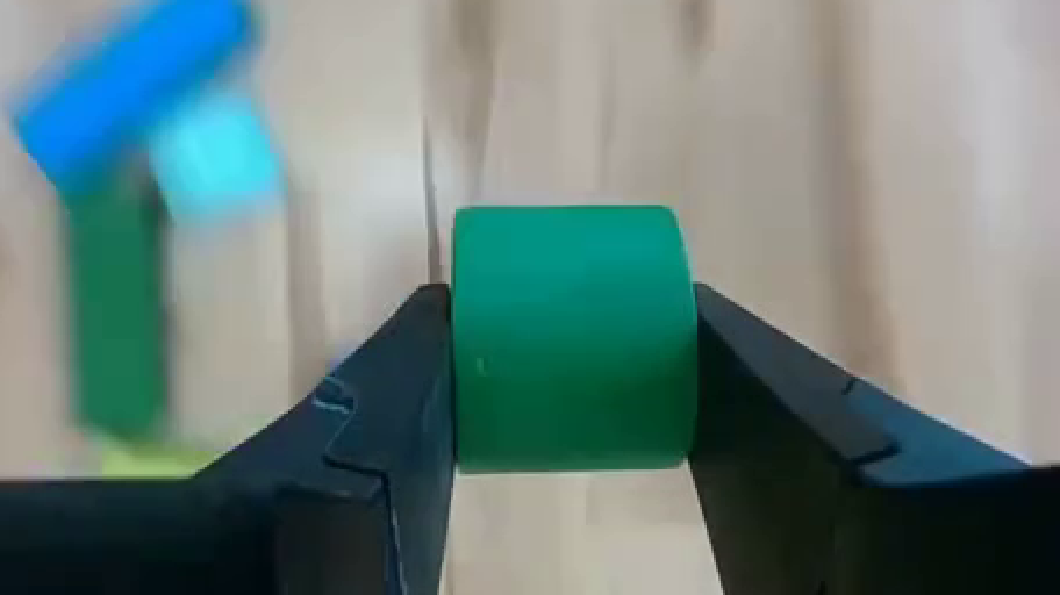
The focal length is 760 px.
In this gripper camera view, is the green block @ [117, 294] narrow enough to fit between fingers that open to 4.8 centimeters? Format: JSON
Answer: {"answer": true}
Fingers open to 5 centimeters. Is the small blue cube @ [215, 161] narrow enough for them? Format: JSON
Answer: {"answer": true}
Considering only horizontal position, should the small blue cube @ [215, 161] be moved right or left to be centred in the frame? Format: JSON
Answer: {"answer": "right"}
So if the green block @ [117, 294] were to go to where the small blue cube @ [215, 161] is, what's that move in the camera's left/right, up/down and forward/back? Give it in centimeters. Positive means right and up and forward. Format: JSON
Answer: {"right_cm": 3, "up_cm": 4, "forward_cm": 0}
